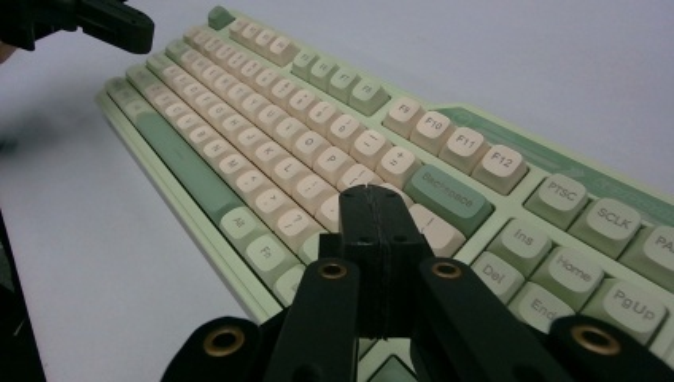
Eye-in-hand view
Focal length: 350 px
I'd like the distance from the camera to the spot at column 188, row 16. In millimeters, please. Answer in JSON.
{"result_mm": 393}
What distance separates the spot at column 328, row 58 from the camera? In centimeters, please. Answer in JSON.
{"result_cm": 22.4}
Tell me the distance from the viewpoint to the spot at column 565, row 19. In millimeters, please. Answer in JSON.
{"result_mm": 271}
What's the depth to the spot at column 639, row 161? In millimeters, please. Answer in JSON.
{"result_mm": 185}
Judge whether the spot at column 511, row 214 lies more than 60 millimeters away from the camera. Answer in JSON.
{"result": true}
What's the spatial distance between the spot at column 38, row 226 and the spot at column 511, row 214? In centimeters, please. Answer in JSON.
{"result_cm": 28.6}
